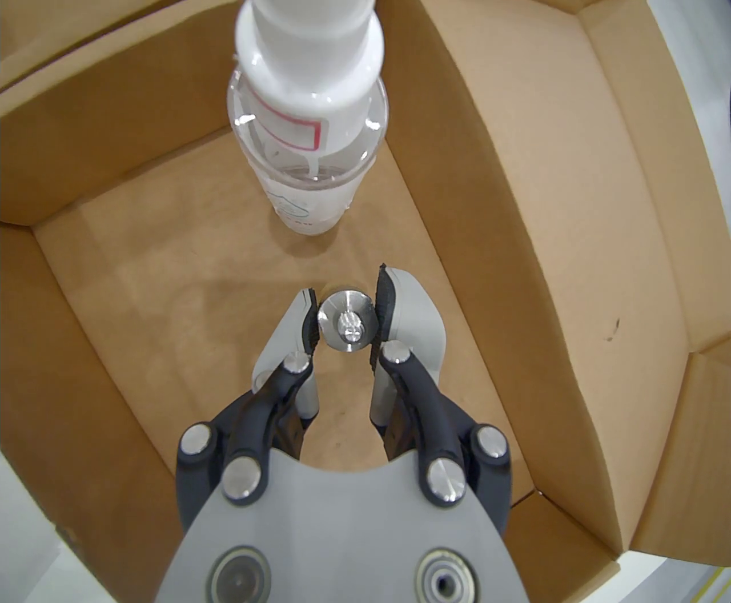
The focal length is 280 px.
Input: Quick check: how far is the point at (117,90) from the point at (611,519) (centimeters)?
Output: 31.0 centimetres
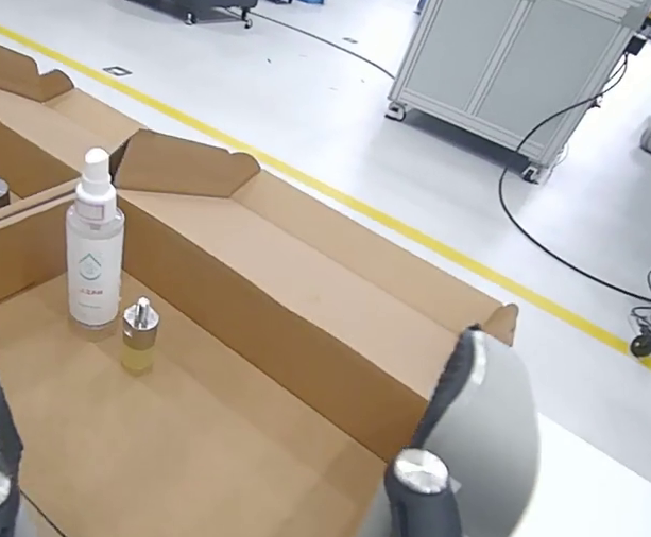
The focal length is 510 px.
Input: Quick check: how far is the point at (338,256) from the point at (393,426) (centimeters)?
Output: 25.4 centimetres
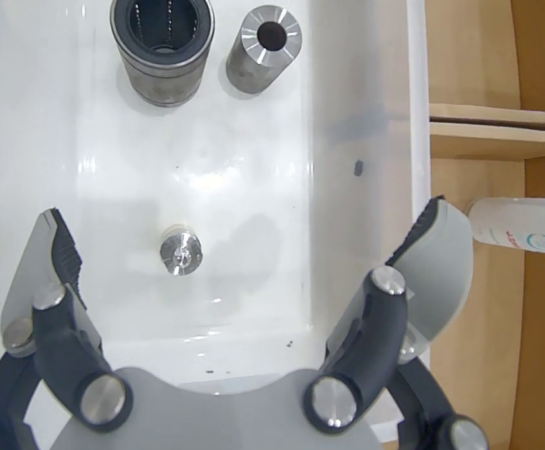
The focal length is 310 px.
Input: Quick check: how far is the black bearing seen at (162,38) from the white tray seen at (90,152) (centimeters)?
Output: 8.9 centimetres
